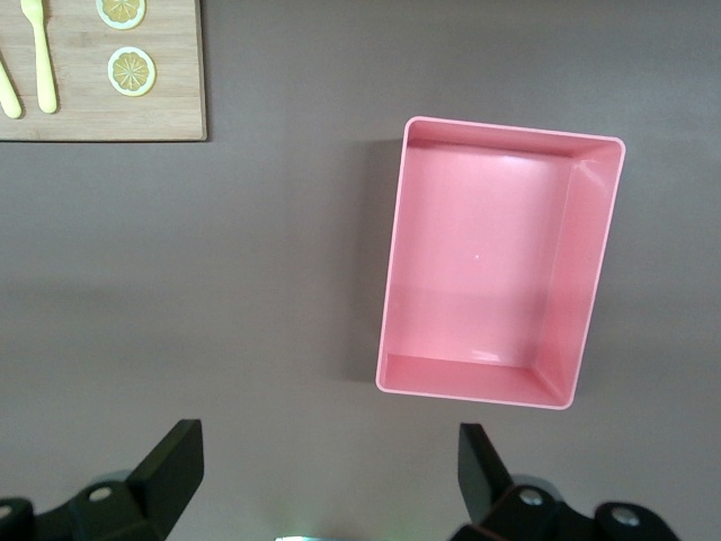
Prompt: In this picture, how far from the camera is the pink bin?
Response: 582 mm

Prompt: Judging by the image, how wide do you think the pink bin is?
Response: 254 mm

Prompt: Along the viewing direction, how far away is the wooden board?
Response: 561 mm

